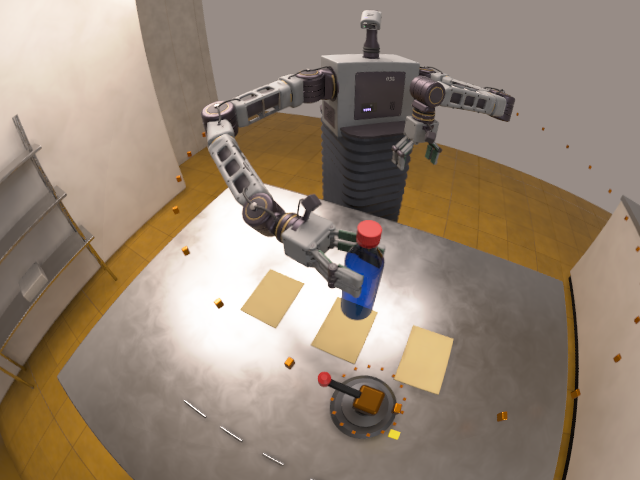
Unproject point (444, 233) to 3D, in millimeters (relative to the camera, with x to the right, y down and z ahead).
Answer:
(1014, -53, 2092)

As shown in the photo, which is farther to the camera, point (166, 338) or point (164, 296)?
point (164, 296)

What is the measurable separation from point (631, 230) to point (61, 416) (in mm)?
3976

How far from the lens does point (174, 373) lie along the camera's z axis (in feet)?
1.921

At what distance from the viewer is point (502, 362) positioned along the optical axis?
572 mm

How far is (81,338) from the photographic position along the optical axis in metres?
1.440

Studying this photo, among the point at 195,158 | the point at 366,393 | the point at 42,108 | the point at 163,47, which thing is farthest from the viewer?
the point at 195,158

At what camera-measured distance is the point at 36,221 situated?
1.060 meters

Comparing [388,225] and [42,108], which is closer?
[388,225]

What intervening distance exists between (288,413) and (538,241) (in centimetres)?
257.7

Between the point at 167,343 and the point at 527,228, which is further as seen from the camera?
the point at 527,228

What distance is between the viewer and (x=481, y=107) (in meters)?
0.682

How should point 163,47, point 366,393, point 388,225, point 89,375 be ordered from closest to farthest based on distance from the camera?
point 366,393 < point 89,375 < point 388,225 < point 163,47

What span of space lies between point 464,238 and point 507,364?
1667 millimetres

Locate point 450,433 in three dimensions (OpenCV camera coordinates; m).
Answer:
(0.297, 0.441, 0.471)

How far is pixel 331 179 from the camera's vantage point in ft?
4.192

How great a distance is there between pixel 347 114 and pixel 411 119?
333 mm

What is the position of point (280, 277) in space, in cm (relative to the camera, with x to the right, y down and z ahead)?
(-11.5, 10.9, 79.1)

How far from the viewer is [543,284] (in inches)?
28.53

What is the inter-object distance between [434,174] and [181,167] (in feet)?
9.490

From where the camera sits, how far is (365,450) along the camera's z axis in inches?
18.39

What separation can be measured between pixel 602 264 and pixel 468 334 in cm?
171.5

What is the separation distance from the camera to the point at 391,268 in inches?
31.81
